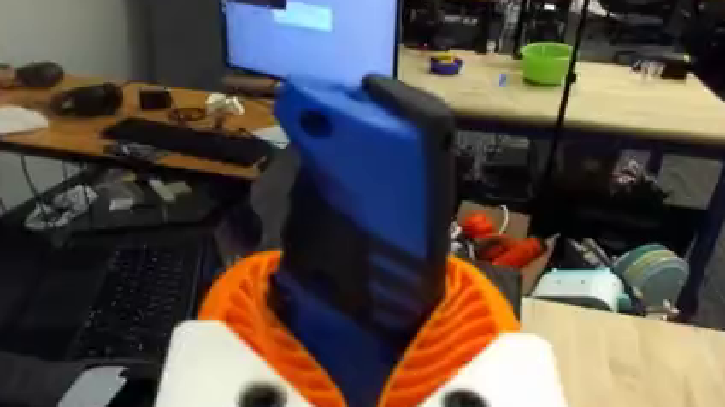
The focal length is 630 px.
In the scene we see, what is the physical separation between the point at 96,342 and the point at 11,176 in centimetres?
268.3

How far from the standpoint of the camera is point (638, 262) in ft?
4.105

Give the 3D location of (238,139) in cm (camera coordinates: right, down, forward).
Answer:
(-36.9, -19.0, 186.3)

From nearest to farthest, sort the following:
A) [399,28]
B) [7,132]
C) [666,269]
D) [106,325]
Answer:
[106,325], [666,269], [399,28], [7,132]

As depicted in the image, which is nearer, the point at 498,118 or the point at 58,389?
the point at 58,389

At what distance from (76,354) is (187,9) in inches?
124.31

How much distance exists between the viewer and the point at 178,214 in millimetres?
3322

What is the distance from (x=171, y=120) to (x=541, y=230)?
1.723 metres

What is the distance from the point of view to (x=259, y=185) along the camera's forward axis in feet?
3.094

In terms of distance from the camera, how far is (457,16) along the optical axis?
519.8cm

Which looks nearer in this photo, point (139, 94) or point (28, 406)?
point (28, 406)

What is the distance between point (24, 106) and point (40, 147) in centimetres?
38.3

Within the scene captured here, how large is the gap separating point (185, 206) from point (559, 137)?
198.5cm

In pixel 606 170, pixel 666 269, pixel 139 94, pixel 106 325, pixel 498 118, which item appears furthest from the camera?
pixel 606 170

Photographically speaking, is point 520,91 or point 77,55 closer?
point 520,91

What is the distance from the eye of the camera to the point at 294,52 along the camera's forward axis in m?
1.803

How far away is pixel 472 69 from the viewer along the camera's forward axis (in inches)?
127.11

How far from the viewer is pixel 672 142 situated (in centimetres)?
257.8

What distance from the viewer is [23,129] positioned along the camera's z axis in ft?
5.889

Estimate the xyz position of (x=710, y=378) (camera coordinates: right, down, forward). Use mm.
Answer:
(476, 241, 860)

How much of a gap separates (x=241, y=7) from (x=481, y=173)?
80.43 inches

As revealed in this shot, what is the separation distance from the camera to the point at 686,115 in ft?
9.094

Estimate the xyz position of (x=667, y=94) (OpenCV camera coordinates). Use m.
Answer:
(1.458, -0.517, 3.070)
